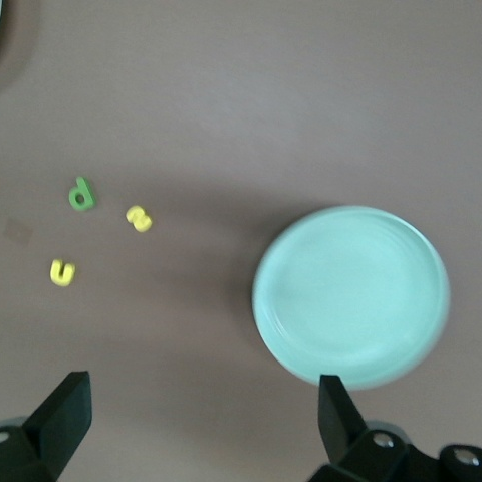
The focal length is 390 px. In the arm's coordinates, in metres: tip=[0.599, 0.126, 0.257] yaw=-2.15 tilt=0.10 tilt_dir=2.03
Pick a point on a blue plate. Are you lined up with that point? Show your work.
Blue plate: pixel (350, 296)
Spot straight below the gripper: (234, 248)
Gap right in the picture ≈ 0.125 m
Gap up in the picture ≈ -0.051 m
Picture right, in the arm's axes = (cos(yaw), sin(yaw)) = (cos(-2.15), sin(-2.15)) = (-0.547, -0.837)
Picture up, in the arm's axes = (-sin(yaw), cos(yaw)) = (0.837, -0.547)
Move = gap right × picture right + gap up × picture up = 0.125 × (-0.547, -0.837) + (-0.051) × (0.837, -0.547) = (-0.111, -0.077) m
New position = tip + move = (0.599, 0.126) + (-0.111, -0.077) = (0.488, 0.049) m
Distance to move = √((-0.111)² + (-0.077)²) = 0.135 m
Lined up (within 0.02 m)? 0.135 ≥ 0.02, so no
